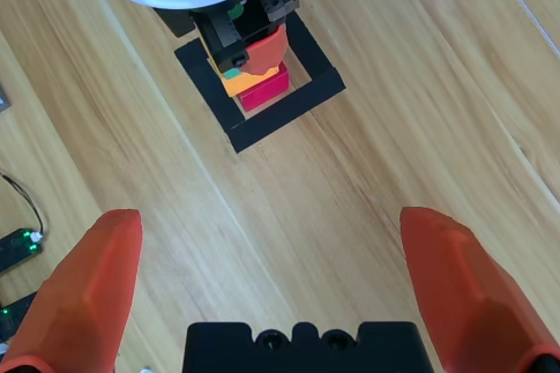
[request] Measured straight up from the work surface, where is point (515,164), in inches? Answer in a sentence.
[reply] Point (515,164) is 0.0 inches above the work surface.
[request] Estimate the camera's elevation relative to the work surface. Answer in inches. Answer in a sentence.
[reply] The lens's height over the work surface is 14.1 inches.
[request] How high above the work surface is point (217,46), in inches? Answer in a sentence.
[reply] Relative to the work surface, the height of point (217,46) is 7.0 inches.
